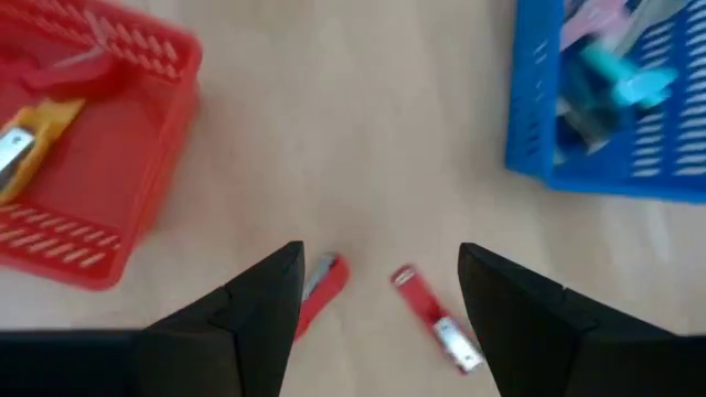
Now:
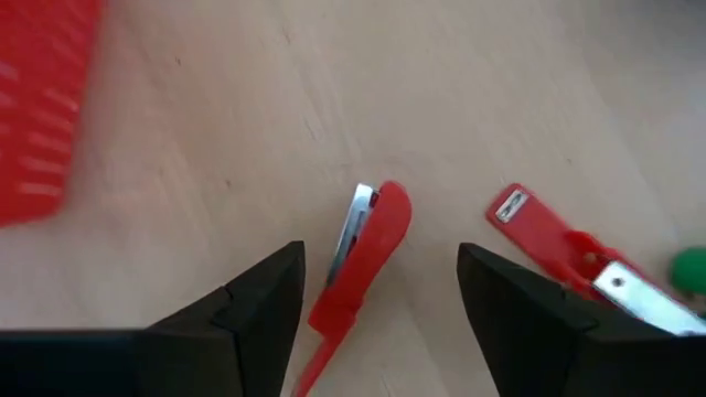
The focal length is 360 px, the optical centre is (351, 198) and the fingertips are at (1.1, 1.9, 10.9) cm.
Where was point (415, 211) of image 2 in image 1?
[353, 274]
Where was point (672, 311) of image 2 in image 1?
[463, 345]
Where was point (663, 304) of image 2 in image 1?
[462, 341]
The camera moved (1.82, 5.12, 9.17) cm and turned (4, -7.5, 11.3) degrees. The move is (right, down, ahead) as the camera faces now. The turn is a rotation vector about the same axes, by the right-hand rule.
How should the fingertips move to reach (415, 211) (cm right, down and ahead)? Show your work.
Same point in image 1: (353, 274)
Lens distortion: small
Corrected for the turn = (353, 274) rotated by (-4, 7.5, -11.3) degrees = (419, 295)
Shift in y = 295 - 211 = 84 px
Pixels from centre = 295 - 198 = 97 px
Depth = (focal length × move down - pixels from centre × move ahead) / shift = (360 × 5.12 - 97 × 9.17) / 84 = (1843.2 - 889.49) / 84 = 953.71 / 84 = 11.4 cm
Right of the camera = (x - centre x) × depth / focal length = (415 - 351) × 11.4 / 360 = 2.0 cm
Down from the camera = (y - centre y) × depth / focal length = (211 - 198) × 11.4 / 360 = 0.4 cm
Offset = (right, down, depth) - fingertips = (2.0, 0.4, 11.4) - (1.1, 1.9, 10.9) = (0.9, -1.5, 0.5) cm
Would closing now pinch that exact spot? maybe
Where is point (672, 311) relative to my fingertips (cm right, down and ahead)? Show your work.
Same point in image 1: (463, 345)
Lens distortion: small
Corrected for the turn = (463, 345) rotated by (-4, 7.5, -11.3) degrees = (554, 352)
Shift in x = 554 - 672 = -118 px
Pixels from centre = 554 - 351 = 203 px
Depth = (focal length × move right - pixels from centre × move ahead) / shift = (360 × 1.82 - 203 × 9.17) / (-118) = (655.2 - 1861.51) / (-118) = -1206.31 / (-118) = 10.2 cm
Right of the camera = (x - centre x) × depth / focal length = (672 - 351) × 10.2 / 360 = 9.1 cm
Down from the camera = (y - centre y) × depth / focal length = (311 - 198) × 10.2 / 360 = 3.2 cm
Offset = (right, down, depth) - fingertips = (9.1, 3.2, 10.2) - (1.1, 1.9, 10.9) = (8.0, 1.3, -0.7) cm
Would closing now pinch that exact spot? no
